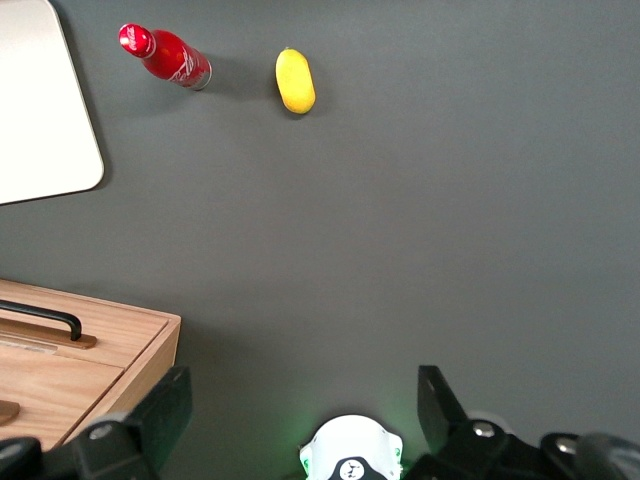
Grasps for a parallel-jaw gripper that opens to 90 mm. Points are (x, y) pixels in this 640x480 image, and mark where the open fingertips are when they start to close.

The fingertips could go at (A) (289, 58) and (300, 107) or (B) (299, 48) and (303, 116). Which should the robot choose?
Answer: B

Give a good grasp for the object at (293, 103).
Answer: [[272, 89], [318, 77]]

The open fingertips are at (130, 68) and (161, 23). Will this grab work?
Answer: Yes

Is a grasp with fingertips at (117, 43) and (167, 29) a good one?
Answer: Yes

